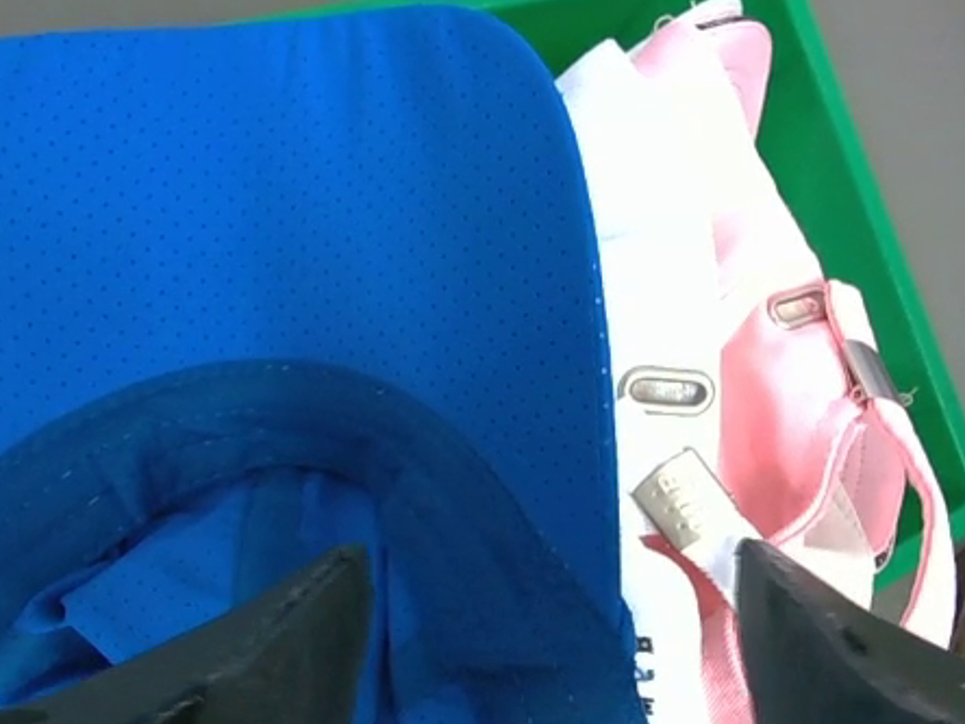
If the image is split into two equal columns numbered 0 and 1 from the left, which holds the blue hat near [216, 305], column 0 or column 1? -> column 0
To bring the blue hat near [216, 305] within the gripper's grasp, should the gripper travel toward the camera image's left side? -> yes
